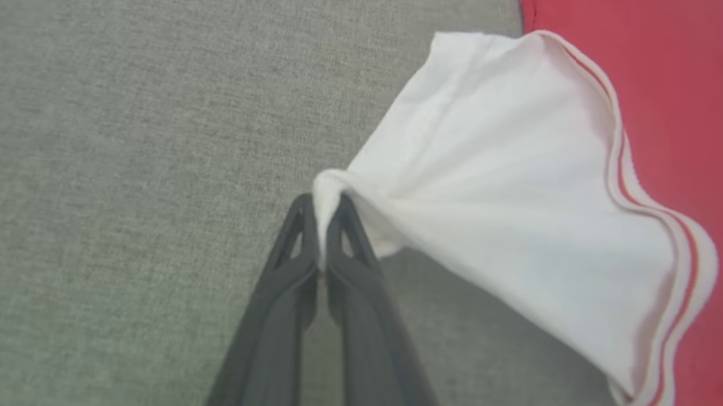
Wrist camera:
### What depth does the camera see the point at column 162, row 289 at in cm?
Approximately 12.1 centimetres.

### Between the point at column 454, row 402 and the point at column 450, row 317, how far is it in cm?
I get 2.5 centimetres.

### Which of these two is further from the camera: the point at column 26, row 341, the point at column 555, row 345?
I'd go with the point at column 555, row 345.

